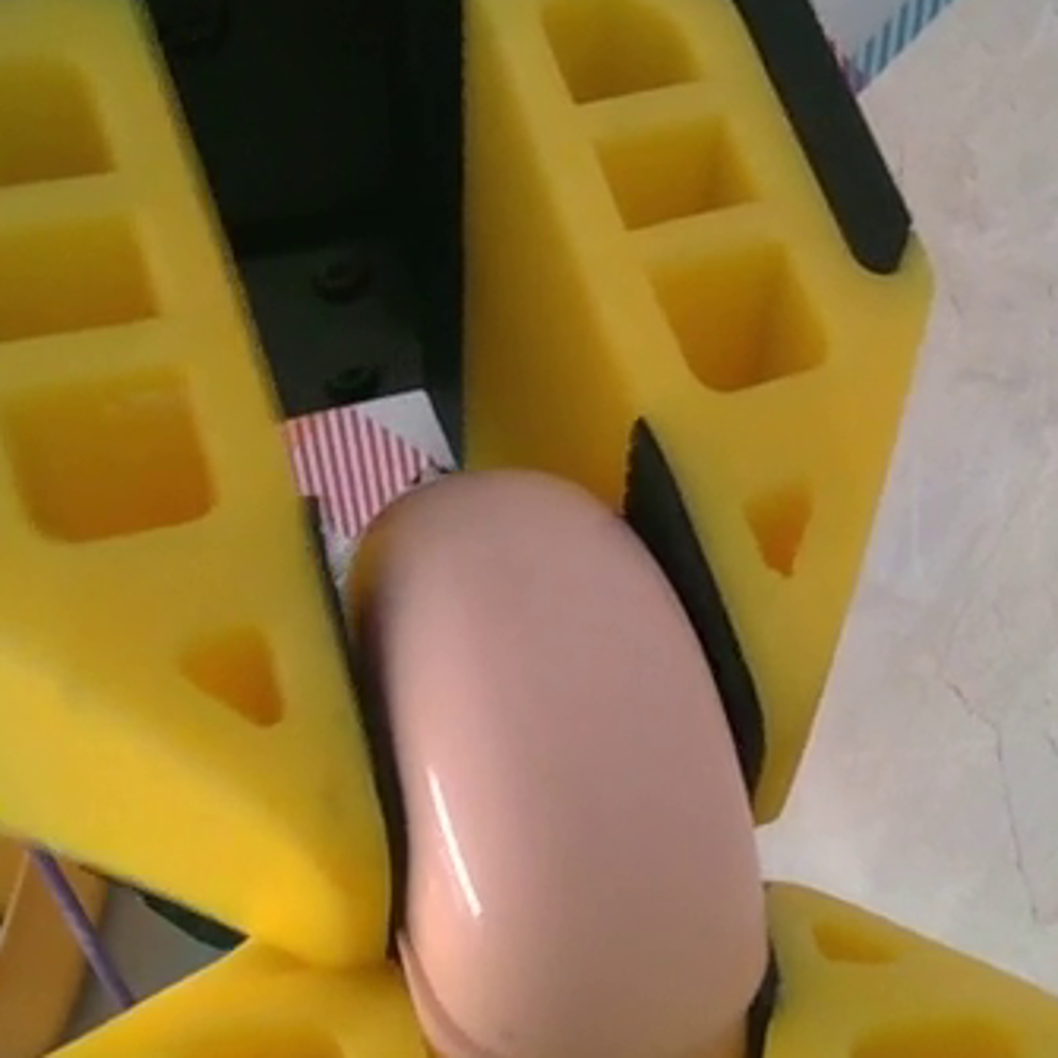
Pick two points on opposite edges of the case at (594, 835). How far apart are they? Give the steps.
True size: about 2.0 cm
Opposite edges: (396, 864), (753, 813)
Apparent size = sqrt((753 - 396)^2 + (864 - 813)^2) = 361 px
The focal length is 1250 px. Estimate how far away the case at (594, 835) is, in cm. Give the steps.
Distance = focal length * true size / apparent size = 1250 * 2.0 / 361 = 6.9 cm
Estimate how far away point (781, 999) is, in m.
0.072
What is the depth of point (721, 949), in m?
0.066
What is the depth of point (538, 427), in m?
0.100
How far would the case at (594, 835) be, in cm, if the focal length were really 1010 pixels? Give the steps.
Distance = focal length * true size / apparent size = 1010 * 2.0 / 361 = 5.6 cm
